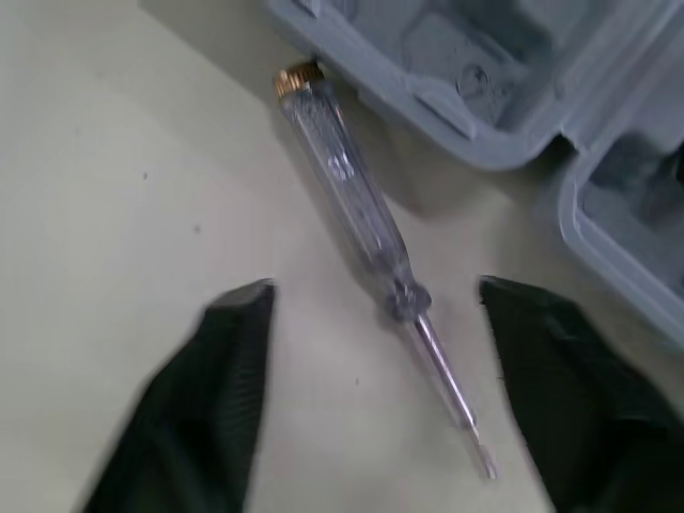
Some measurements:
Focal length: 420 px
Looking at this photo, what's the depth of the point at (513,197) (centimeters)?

11.2

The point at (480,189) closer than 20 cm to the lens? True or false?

true

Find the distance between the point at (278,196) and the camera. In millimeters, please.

111

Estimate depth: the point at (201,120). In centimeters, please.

10.8

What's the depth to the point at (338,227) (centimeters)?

11.1

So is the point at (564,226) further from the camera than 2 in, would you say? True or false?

true

